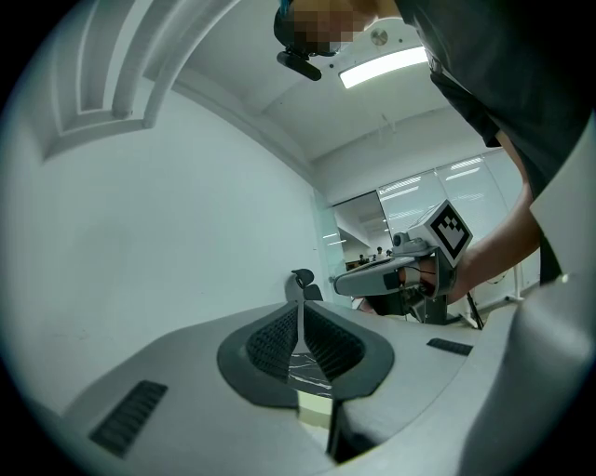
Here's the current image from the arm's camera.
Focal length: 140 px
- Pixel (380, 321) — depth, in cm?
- 6.9 centimeters
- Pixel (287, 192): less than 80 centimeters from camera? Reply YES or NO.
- NO
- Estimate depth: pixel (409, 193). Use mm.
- 2035 millimeters
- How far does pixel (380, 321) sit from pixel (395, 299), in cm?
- 15.0 centimeters
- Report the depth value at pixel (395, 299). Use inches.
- 6.9 inches
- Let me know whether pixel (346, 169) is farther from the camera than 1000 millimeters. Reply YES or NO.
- YES
